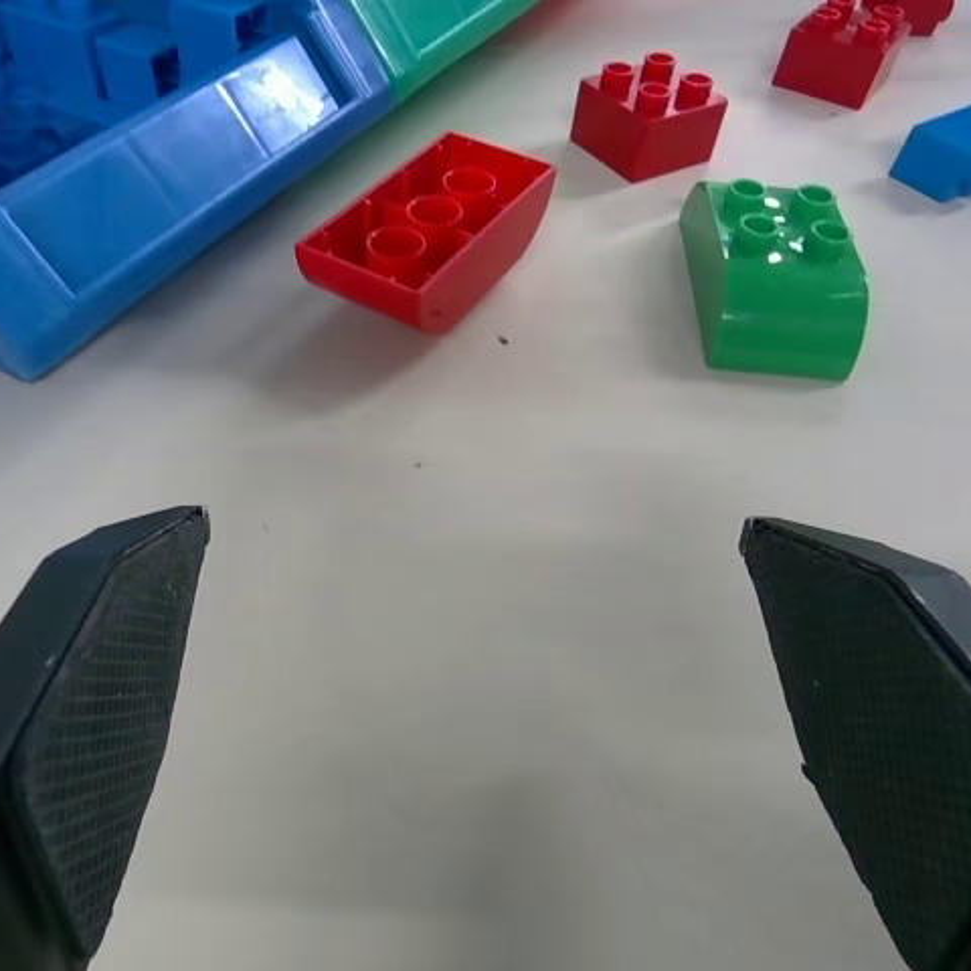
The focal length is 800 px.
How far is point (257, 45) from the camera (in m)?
0.191
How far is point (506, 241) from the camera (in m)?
0.184
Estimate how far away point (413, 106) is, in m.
0.257
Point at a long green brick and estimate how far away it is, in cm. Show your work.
Pixel: (777, 274)
Edge pixels: (690, 271), (867, 286)
Apparent size = √((867 - 690)² + (286 - 271)²) = 178 px
Actual size ≈ 4.0 cm
Distance = focal length · actual size / apparent size = 800 · 4.0 / 178 = 18.0 cm
